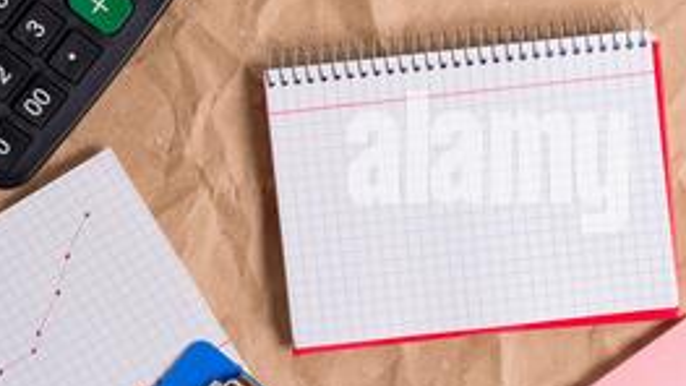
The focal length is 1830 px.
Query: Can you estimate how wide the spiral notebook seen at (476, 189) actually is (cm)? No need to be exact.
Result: 14 centimeters
